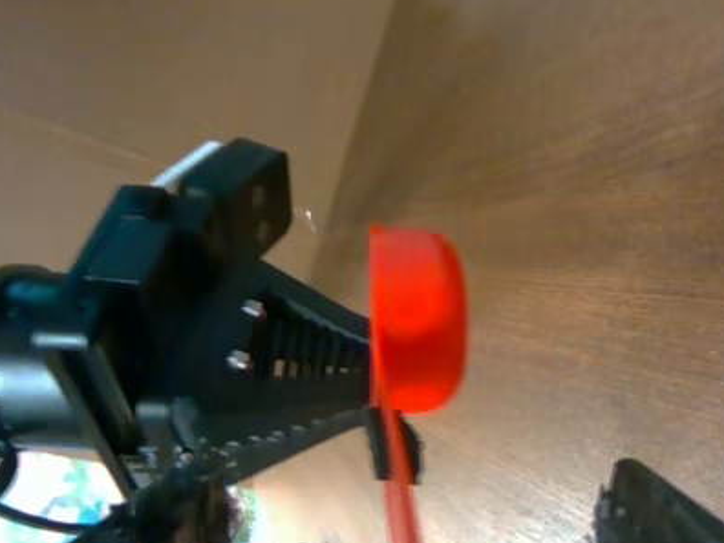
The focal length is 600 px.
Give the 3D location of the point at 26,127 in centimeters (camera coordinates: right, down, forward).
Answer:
(-42.1, -18.3, 79.3)

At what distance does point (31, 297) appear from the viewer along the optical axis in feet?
0.608

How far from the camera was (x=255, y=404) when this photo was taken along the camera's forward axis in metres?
0.173

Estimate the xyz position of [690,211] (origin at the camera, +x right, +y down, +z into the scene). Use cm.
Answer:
(14.5, -2.7, 24.9)

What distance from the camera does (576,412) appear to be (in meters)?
0.281

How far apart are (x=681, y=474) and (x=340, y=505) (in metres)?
0.365

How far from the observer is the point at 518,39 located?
46.9 cm

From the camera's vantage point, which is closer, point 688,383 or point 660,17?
point 688,383

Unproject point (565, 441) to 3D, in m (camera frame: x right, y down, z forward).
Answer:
(0.100, 0.083, 0.282)

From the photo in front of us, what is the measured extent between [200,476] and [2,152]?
2.749 feet

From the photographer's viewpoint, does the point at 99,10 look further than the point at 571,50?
Yes

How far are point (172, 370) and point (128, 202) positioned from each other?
0.052 meters

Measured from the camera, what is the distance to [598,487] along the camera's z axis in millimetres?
254

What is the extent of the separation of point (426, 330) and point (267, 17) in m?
0.812

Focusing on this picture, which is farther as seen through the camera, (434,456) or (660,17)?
(434,456)

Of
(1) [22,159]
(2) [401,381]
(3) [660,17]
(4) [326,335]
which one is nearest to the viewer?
(2) [401,381]

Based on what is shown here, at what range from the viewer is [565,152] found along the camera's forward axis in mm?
355

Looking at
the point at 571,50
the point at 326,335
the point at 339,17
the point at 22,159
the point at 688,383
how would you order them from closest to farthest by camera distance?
the point at 326,335, the point at 688,383, the point at 571,50, the point at 22,159, the point at 339,17

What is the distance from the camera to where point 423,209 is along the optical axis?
0.550 m

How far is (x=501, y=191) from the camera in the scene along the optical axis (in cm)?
41.7

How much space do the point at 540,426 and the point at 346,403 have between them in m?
0.161

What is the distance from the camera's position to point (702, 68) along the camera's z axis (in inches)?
10.49

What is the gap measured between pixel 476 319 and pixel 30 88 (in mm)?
687
